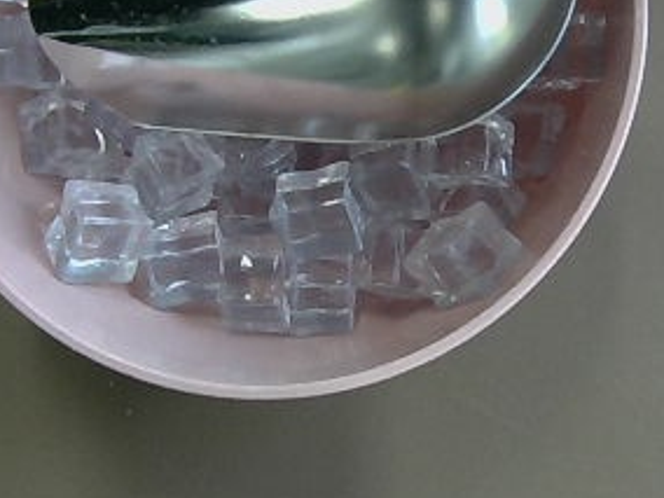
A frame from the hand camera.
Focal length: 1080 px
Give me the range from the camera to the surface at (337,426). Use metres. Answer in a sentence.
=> In this image, the depth of the surface at (337,426) is roughly 0.373 metres.
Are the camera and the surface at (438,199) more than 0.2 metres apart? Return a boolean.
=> True
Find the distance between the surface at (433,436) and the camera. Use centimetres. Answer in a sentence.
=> In this image, the depth of the surface at (433,436) is roughly 36.9 centimetres.
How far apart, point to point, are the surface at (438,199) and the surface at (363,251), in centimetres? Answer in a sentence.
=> The distance separating the surface at (438,199) and the surface at (363,251) is roughly 2.7 centimetres.
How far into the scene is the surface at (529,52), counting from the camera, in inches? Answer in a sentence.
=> The distance between the lens and the surface at (529,52) is 10.8 inches.
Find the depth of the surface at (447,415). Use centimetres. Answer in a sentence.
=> In camera coordinates, the surface at (447,415) has a depth of 36.8 centimetres.
